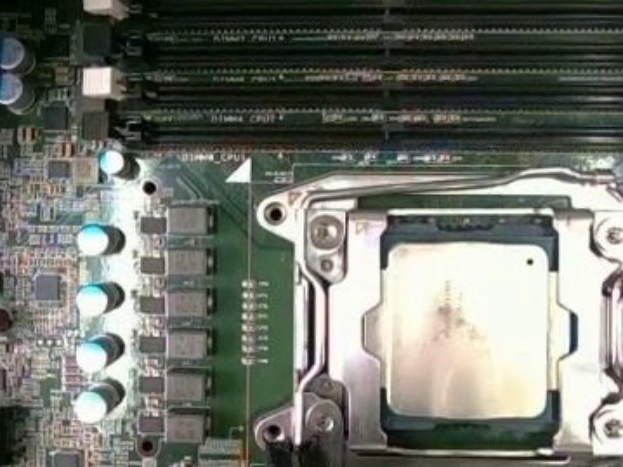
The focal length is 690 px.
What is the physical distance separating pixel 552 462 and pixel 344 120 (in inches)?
3.90

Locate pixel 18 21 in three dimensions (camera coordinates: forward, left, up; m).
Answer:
(0.175, 0.077, 0.056)

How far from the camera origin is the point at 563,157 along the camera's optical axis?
174 mm

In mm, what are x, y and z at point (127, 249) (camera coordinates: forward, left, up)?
(174, 47, -4)

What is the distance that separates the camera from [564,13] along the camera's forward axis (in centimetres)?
17.4

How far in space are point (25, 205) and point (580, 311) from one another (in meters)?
0.141

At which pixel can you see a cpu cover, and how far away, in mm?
(342, 315), 168 mm

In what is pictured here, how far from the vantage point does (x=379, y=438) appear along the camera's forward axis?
0.550 feet

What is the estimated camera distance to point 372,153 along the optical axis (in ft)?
0.573

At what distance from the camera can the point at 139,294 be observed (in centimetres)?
17.4

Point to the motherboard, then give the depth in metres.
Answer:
[196,382], 0.167 metres

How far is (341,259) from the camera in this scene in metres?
0.170

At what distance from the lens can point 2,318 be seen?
171mm

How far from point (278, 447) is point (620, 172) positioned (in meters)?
0.108

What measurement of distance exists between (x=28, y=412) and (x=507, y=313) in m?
0.123

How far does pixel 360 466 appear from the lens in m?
0.172
